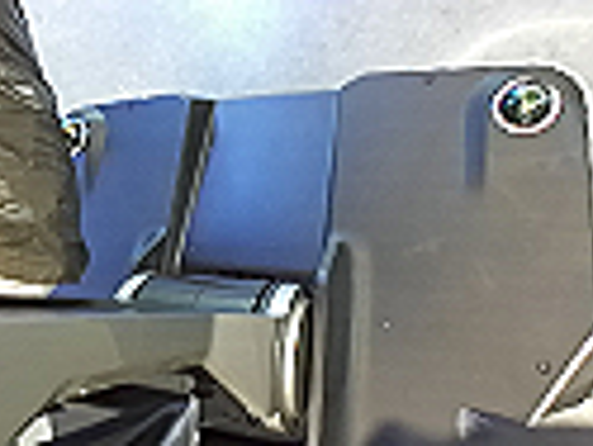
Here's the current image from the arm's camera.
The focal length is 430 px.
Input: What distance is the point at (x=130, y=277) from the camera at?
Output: Its depth is about 44.8 cm.
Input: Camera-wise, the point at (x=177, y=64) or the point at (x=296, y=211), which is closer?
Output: The nearer one is the point at (x=296, y=211).
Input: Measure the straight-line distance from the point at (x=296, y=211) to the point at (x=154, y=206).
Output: Approximately 17.5 cm.
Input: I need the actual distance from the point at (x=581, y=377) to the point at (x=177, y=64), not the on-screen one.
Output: I get 81.0 cm.
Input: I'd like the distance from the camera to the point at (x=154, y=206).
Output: Depth: 51.1 cm.
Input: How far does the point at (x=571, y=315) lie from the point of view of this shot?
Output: Somewhere near 36.5 cm.
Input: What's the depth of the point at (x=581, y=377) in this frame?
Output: 35.9 cm or so.
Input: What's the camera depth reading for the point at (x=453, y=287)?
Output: Roughly 39.0 cm from the viewpoint.
